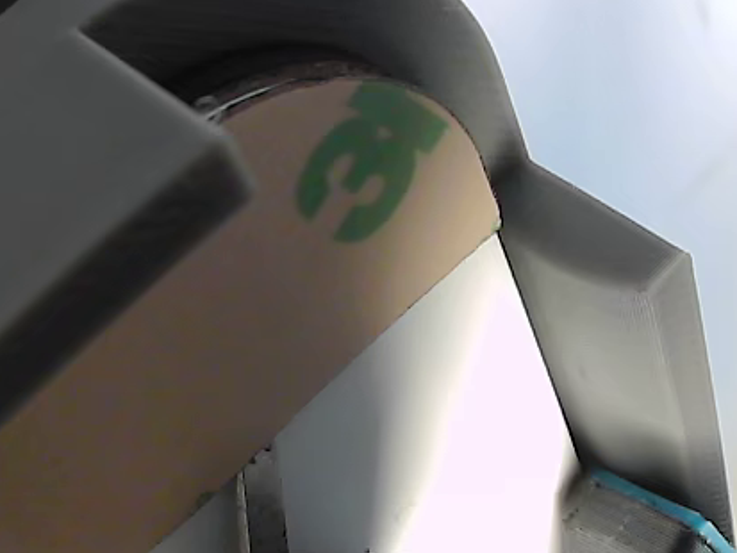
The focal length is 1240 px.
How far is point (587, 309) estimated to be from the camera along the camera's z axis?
0.117 m

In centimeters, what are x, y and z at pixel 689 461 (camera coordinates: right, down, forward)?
(3.5, 2.0, 13.2)

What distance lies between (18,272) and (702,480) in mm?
92

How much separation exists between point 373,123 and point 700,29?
20.8 cm

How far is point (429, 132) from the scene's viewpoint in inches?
4.03

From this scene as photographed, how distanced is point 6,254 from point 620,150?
0.233 m

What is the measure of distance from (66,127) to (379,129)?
0.099 feet

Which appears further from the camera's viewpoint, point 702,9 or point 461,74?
point 702,9

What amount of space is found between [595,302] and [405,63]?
29 millimetres

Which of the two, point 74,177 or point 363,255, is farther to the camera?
point 363,255

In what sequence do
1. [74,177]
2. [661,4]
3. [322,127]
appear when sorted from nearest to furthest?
1. [74,177]
2. [322,127]
3. [661,4]

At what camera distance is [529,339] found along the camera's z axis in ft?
0.420

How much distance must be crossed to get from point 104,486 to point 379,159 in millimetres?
35

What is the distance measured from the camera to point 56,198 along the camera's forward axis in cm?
7.2

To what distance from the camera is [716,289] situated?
0.349 metres

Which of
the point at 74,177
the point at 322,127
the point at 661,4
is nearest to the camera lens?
the point at 74,177

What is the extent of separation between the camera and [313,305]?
0.340 ft

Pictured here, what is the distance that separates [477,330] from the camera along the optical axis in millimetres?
122

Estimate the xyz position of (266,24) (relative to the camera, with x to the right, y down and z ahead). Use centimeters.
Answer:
(-0.8, -2.0, 9.5)

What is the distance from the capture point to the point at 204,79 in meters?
0.091

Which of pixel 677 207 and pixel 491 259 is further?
pixel 677 207

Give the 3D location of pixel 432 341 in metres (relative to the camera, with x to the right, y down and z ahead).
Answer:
(0.006, 0.006, 0.118)

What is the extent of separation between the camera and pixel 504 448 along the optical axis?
0.443 ft
